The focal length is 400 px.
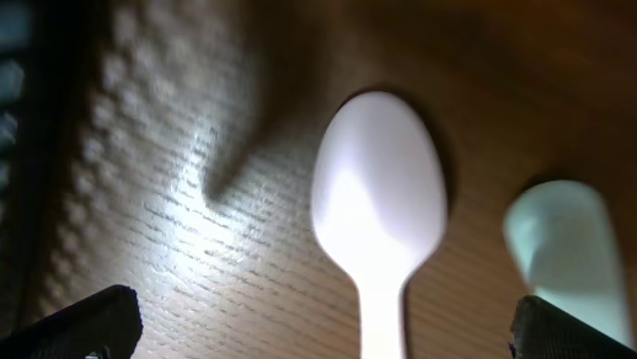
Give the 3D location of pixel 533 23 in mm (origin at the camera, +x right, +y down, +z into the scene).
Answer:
(46, -33, 85)

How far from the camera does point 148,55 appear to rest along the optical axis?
3.86 inches

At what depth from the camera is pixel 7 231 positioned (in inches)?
4.67

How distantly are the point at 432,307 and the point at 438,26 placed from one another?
3.27 inches

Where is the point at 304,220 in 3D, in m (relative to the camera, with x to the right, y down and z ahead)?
(-0.004, 0.012, 0.115)

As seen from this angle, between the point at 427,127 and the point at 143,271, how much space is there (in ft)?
0.33

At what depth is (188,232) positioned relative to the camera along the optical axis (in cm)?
12.2

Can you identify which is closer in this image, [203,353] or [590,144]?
[590,144]

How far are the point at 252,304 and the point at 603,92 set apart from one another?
0.11m

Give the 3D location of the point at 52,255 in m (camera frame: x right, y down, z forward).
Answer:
(-0.088, 0.025, 0.132)

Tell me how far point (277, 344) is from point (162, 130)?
8.3 centimetres

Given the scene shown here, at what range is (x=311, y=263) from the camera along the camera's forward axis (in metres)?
0.12

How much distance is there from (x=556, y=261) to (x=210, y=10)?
0.365 ft

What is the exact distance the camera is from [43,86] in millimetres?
102

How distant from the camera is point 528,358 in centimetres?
8.8

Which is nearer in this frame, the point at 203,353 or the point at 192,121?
the point at 192,121

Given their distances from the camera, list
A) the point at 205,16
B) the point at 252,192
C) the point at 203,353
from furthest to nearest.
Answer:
the point at 203,353, the point at 252,192, the point at 205,16

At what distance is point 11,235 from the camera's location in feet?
0.40

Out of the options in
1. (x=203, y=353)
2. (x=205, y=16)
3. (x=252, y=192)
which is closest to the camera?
(x=205, y=16)

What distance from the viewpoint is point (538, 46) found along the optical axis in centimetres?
8.6

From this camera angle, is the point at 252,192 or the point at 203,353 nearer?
the point at 252,192

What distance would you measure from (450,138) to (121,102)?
0.279ft

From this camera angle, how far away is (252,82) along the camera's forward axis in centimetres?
9.8
